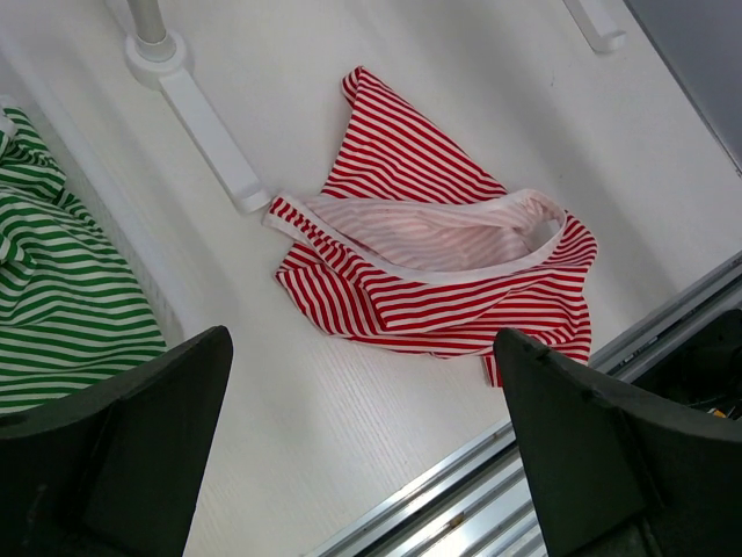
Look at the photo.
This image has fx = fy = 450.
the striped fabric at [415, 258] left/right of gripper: right
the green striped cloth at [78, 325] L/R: left
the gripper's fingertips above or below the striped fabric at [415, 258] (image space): below
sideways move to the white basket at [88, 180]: 26.1 cm to the left
